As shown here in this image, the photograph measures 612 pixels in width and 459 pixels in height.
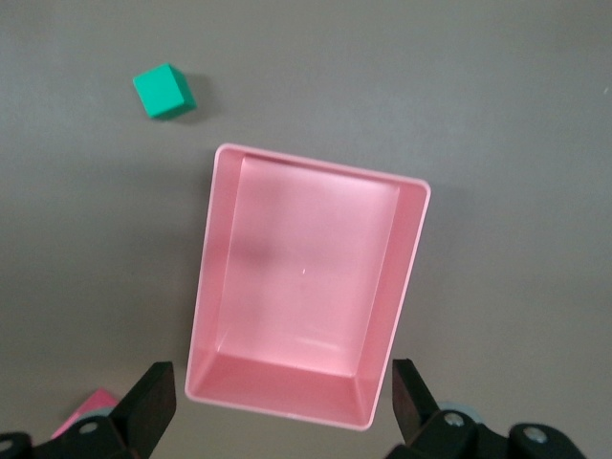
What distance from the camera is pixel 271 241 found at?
52.7 cm

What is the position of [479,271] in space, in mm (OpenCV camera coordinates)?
(246, 58, 529)

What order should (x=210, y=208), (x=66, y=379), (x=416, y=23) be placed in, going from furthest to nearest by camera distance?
(x=66, y=379) → (x=416, y=23) → (x=210, y=208)

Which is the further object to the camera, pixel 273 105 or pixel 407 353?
pixel 407 353

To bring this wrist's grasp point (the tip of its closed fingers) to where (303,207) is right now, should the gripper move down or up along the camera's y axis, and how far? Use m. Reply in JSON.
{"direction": "up", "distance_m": 0.092}

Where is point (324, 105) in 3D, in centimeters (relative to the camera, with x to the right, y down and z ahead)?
(2.2, -16.6, 49.0)

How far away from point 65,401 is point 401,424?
2.138ft

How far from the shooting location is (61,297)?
55.3 cm

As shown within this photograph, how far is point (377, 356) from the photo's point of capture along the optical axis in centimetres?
48.2

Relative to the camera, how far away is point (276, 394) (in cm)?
50.0

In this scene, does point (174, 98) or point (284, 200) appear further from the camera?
point (284, 200)

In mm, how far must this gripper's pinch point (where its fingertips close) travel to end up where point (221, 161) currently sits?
304

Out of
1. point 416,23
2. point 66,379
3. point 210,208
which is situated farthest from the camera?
point 66,379

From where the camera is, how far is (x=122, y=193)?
0.520 meters

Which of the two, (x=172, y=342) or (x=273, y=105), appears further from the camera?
(x=172, y=342)

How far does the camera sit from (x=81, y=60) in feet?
1.599

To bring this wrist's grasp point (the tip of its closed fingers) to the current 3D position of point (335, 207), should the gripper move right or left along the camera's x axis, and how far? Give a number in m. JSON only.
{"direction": "right", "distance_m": 0.048}

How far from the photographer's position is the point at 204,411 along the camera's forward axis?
0.584 metres

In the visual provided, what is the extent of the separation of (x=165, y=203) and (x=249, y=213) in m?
0.119

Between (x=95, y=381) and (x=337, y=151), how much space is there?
51.5cm

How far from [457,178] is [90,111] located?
0.509 metres

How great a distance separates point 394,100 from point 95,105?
403mm

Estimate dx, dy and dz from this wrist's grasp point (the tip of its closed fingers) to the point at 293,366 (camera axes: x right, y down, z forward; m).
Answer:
(-0.012, 0.148, 0.400)

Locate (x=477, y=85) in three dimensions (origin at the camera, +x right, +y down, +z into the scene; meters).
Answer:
(0.222, -0.190, 0.481)

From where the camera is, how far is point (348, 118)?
49.3 cm

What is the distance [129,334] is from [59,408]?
0.599ft

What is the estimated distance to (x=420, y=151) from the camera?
1.636ft
